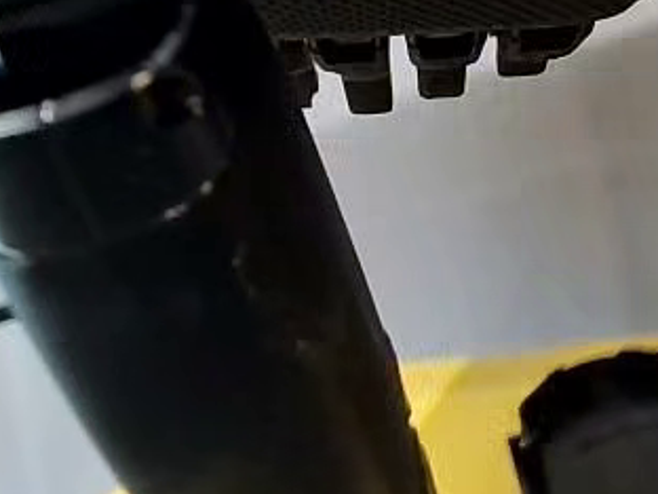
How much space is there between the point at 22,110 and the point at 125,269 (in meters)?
0.016

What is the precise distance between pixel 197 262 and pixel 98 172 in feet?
0.038

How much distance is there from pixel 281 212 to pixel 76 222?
0.060 feet

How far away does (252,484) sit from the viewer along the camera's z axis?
69mm

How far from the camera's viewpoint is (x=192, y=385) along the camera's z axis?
2.53 inches

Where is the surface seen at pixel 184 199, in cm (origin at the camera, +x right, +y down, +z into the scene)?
(-1.3, -0.4, 5.9)

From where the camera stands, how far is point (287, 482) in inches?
2.75

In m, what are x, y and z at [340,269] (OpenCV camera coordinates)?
(0.001, 0.002, 0.071)

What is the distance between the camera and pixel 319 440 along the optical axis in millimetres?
70

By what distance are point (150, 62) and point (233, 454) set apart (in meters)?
0.039

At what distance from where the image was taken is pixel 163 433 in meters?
0.066

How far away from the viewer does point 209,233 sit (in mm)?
60

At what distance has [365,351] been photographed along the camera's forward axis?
2.90 inches

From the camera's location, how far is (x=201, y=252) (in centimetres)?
6.0

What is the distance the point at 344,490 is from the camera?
0.073 m

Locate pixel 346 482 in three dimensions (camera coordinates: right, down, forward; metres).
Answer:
(0.002, 0.027, 0.073)
